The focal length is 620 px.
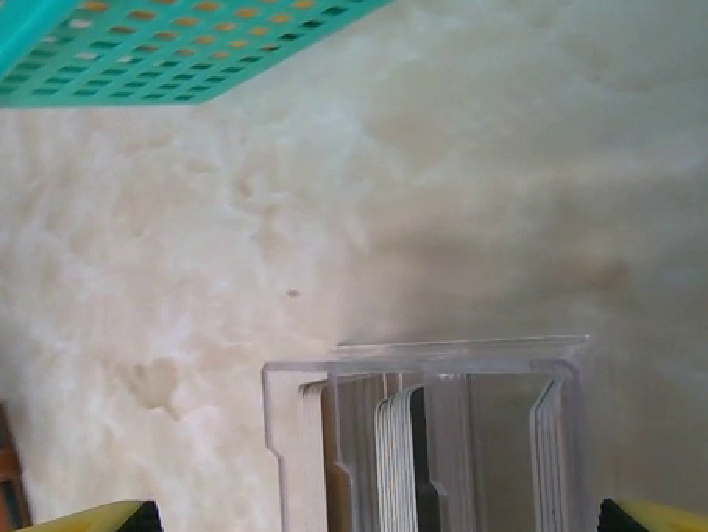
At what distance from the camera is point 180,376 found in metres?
0.283

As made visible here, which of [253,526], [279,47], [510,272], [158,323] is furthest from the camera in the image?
[158,323]

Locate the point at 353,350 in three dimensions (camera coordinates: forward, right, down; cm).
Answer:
(21.1, 0.0, 2.9)

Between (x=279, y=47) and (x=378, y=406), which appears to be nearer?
(x=378, y=406)

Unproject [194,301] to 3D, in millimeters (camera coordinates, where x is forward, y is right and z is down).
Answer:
(277, -71, 16)

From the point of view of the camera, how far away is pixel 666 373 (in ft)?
0.466

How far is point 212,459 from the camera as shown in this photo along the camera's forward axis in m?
0.263

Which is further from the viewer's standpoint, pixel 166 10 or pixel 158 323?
pixel 158 323

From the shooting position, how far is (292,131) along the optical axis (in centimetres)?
23.8

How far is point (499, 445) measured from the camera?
170 millimetres

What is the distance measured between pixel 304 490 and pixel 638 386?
0.423ft

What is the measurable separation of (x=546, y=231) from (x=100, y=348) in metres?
0.262

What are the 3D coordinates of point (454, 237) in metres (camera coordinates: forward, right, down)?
(0.186, 0.030, -0.008)

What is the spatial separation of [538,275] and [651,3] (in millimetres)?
72

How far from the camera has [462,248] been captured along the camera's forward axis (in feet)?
0.602

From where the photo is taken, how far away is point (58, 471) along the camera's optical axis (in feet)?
1.208

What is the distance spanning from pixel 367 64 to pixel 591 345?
0.395 ft

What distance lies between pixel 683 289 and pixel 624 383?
0.027m

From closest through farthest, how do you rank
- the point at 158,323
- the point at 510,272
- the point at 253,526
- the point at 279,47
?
the point at 510,272 < the point at 279,47 < the point at 253,526 < the point at 158,323

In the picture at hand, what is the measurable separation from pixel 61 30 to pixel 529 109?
0.126 metres

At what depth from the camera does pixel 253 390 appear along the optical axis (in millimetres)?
246

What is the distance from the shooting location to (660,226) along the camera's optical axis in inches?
5.73

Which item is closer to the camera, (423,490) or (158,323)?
(423,490)
